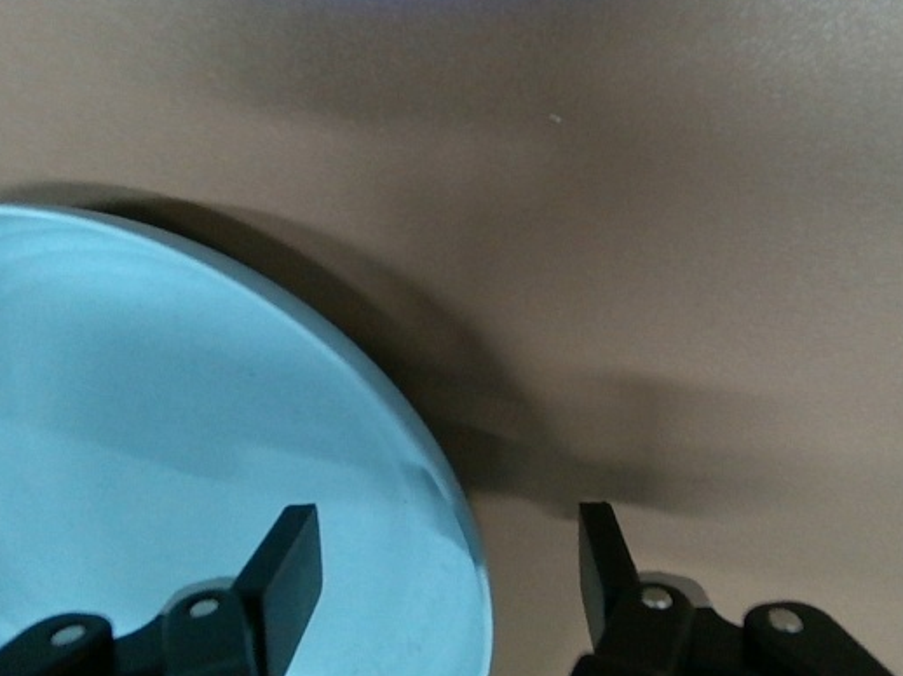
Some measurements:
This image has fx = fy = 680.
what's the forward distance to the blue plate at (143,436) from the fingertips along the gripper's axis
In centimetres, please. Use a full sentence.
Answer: The forward distance from the fingertips along the tool axis to the blue plate at (143,436) is 2.3cm.
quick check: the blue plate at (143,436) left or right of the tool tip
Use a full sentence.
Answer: Measured against the claw, the blue plate at (143,436) lies left.
